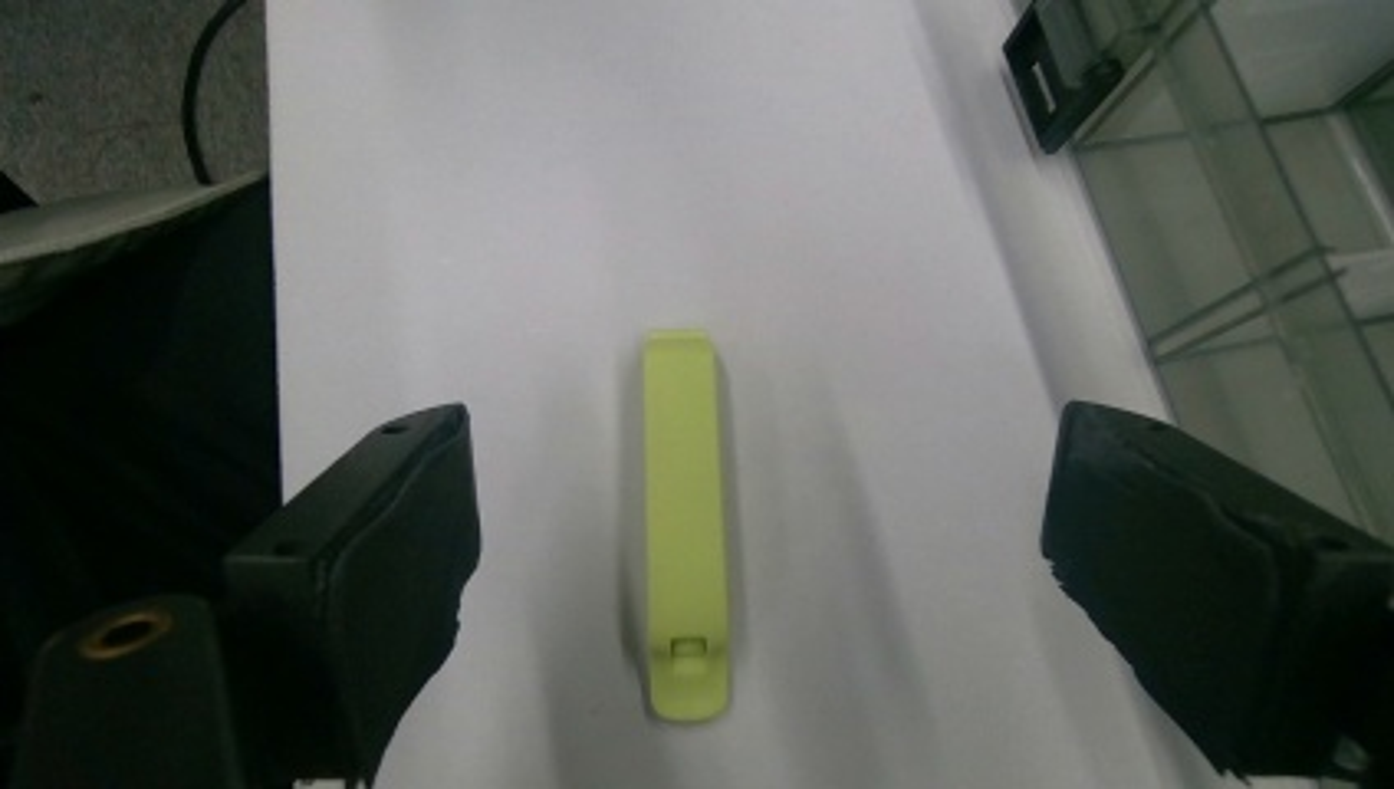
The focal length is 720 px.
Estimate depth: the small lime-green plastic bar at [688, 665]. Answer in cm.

Depth: 11 centimetres.

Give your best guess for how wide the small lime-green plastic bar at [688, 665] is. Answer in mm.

Best guess: 12 millimetres.

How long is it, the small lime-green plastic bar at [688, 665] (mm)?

I make the small lime-green plastic bar at [688, 665] about 66 millimetres.

